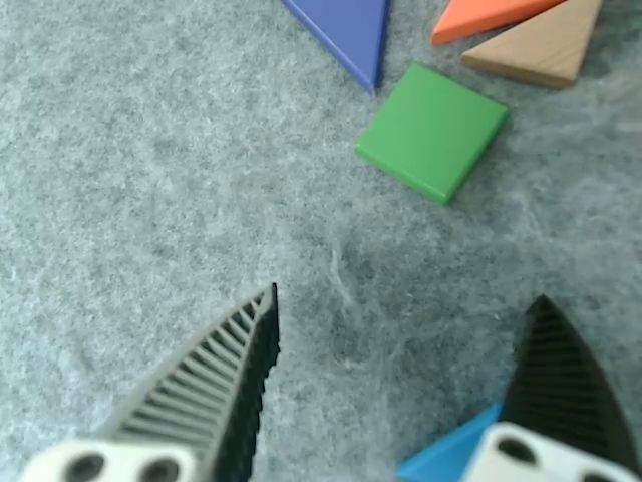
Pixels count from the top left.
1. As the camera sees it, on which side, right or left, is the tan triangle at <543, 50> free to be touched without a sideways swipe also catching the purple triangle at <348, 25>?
right
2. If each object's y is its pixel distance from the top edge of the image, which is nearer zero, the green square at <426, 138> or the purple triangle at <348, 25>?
the purple triangle
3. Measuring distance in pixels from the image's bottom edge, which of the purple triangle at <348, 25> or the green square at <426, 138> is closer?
the green square
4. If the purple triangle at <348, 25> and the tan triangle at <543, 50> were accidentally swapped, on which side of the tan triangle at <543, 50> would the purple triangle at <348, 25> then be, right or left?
right
